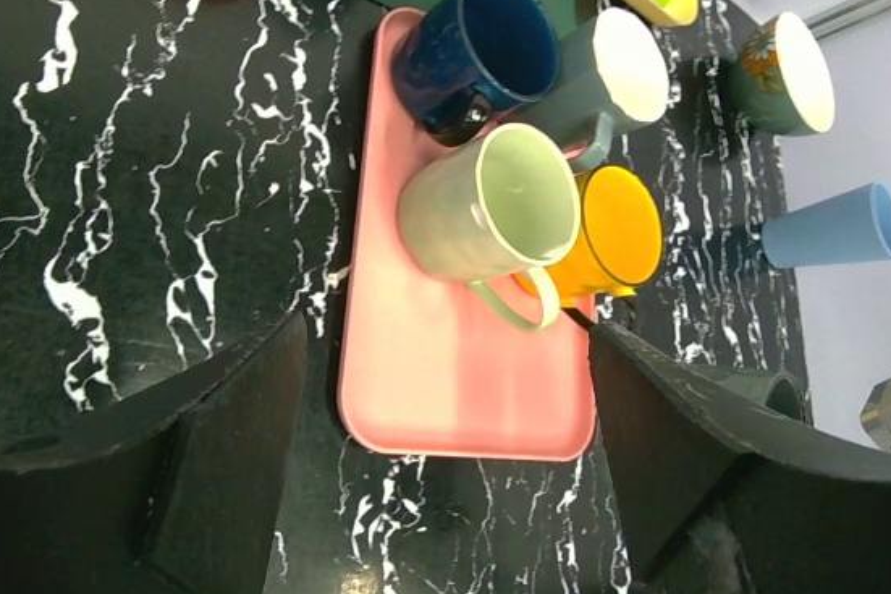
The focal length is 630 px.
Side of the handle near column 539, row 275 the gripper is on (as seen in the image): left
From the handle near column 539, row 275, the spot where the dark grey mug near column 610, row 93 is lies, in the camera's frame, 50mm to the right, 118mm up and 27mm forward.
